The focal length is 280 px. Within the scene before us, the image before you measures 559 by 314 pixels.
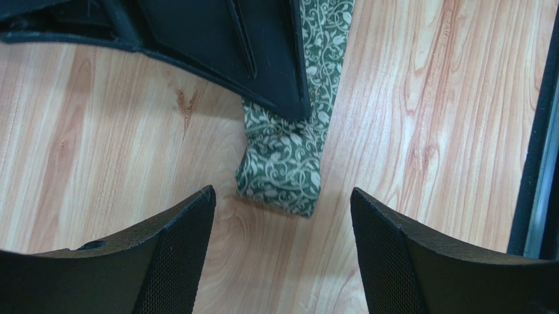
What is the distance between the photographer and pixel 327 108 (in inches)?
6.17

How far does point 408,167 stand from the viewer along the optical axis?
0.542 ft

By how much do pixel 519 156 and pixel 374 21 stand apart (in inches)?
4.62

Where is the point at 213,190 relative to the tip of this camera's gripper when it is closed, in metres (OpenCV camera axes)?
(-0.035, -0.003, -0.002)

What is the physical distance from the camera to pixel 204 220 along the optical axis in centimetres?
12.9

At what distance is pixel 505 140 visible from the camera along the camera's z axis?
0.167 metres

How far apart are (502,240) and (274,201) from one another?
138 mm

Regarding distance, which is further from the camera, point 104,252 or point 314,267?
point 314,267

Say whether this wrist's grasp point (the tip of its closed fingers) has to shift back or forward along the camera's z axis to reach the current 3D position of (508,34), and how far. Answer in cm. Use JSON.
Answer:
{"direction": "forward", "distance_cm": 1.9}

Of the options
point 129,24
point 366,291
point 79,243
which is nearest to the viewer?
point 129,24

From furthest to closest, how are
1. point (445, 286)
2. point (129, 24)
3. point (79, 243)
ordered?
point (79, 243), point (129, 24), point (445, 286)

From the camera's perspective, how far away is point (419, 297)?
74 mm

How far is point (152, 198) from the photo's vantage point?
162 mm

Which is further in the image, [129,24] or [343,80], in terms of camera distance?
[343,80]

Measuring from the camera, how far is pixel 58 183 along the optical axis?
16.1 centimetres

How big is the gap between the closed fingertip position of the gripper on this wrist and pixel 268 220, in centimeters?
2.2

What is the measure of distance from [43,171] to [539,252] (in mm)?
294

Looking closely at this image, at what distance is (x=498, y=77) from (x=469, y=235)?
0.314 feet

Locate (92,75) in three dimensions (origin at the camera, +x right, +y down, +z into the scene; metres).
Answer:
(-0.111, -0.049, 0.163)

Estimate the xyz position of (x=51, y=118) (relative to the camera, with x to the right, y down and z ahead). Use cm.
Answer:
(-13.4, -2.4, 16.2)

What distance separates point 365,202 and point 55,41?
130 mm

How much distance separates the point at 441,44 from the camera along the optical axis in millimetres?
167

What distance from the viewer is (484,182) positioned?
16.6 centimetres

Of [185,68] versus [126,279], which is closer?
[126,279]

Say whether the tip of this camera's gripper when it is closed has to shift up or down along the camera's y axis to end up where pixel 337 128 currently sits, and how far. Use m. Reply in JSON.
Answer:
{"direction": "up", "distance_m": 0.037}

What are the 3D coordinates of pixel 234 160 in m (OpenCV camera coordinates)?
(-0.028, 0.000, 0.163)

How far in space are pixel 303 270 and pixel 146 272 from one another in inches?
4.12
